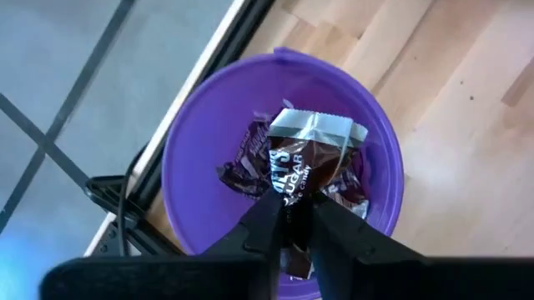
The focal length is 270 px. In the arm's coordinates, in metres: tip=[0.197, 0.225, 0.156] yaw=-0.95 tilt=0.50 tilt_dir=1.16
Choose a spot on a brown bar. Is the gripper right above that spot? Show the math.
Brown bar: pixel (304, 162)
Going straight down, the gripper lands at: (294, 199)
Gap right in the picture ≈ 0.007 m
Gap up in the picture ≈ 0.015 m
Picture right, in the arm's axes = (cos(yaw), sin(yaw)) = (cos(-0.95), sin(-0.95)) = (0.582, -0.813)
Picture up, in the arm's axes = (-sin(yaw), cos(yaw)) = (0.813, 0.582)
Move = gap right × picture right + gap up × picture up = 0.007 × (0.582, -0.813) + 0.015 × (0.813, 0.582) = (0.016, 0.003) m
Goal = tip + move = (0.197, 0.225) + (0.016, 0.003) = (0.213, 0.228) m
Distance to move = √(0.016² + 0.003²) = 0.016 m
Lined up (within 0.02 m)? 0.016 < 0.02, so yes
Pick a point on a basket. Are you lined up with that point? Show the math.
Basket: pixel (193, 150)
Going straight down, the gripper lands at: (294, 199)
Gap right in the picture ≈ -0.086 m
Gap up in the picture ≈ 0.028 m
Picture right, in the arm's axes = (cos(yaw), sin(yaw)) = (cos(-0.95), sin(-0.95)) = (0.582, -0.813)
Picture up, in the arm's axes = (-sin(yaw), cos(yaw)) = (0.813, 0.582)
Move = gap right × picture right + gap up × picture up = -0.086 × (0.582, -0.813) + 0.028 × (0.813, 0.582) = (-0.027, 0.086) m
Goal = tip + move = (0.197, 0.225) + (-0.027, 0.086) = (0.170, 0.311) m
Distance to move = √((-0.027)² + 0.086²) = 0.090 m
Lined up (within 0.02 m)? 0.090 ≥ 0.02, so no
